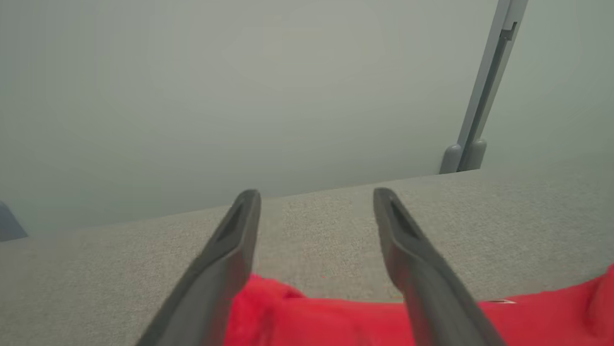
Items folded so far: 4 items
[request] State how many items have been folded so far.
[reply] So far, 4 items have been folded.
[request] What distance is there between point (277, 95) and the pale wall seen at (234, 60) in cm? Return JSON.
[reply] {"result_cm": 9.0}
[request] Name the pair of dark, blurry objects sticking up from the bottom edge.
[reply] Gripper fingers
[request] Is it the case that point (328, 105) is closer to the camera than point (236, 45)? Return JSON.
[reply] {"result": false}
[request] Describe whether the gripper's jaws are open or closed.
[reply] Open
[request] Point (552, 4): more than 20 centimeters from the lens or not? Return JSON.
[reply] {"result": true}
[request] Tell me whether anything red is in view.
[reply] Yes, there is bright red material at the bottom of the photo.
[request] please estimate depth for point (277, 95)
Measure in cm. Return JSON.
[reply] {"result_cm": 55.1}
